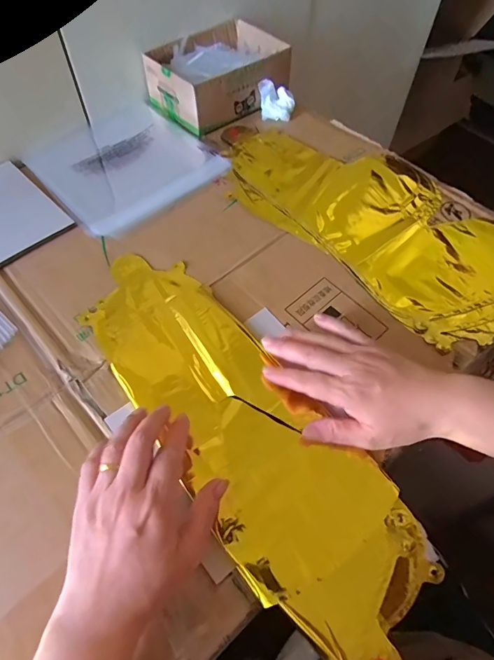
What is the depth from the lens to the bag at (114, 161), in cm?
55.7
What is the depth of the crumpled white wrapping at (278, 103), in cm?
60.4
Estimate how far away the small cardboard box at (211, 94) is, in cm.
62.5
